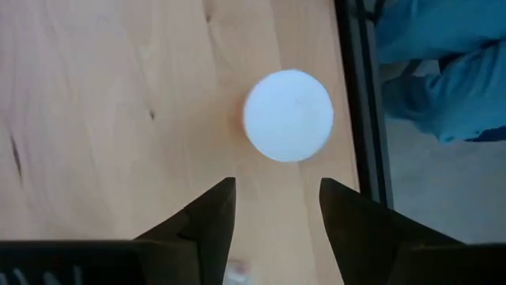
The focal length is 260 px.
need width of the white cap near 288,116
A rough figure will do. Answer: Looks like 4 cm.
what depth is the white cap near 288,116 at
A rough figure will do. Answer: Approximately 12 cm.
